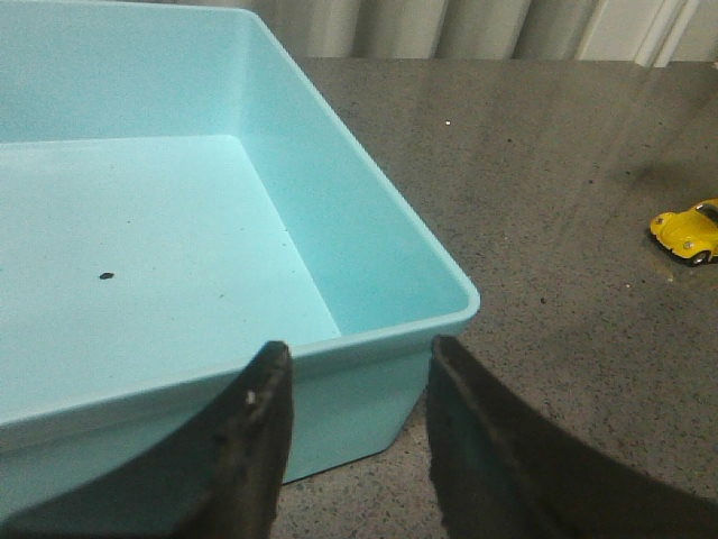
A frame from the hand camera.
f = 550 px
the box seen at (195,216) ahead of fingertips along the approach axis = 25.7 cm
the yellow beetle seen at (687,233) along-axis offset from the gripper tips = 33.2 cm
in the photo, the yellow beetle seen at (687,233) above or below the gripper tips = above
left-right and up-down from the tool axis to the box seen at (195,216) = 10.5 cm to the left / 3.8 cm down
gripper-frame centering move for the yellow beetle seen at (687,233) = 27.3 cm to the right / 7.8 cm down
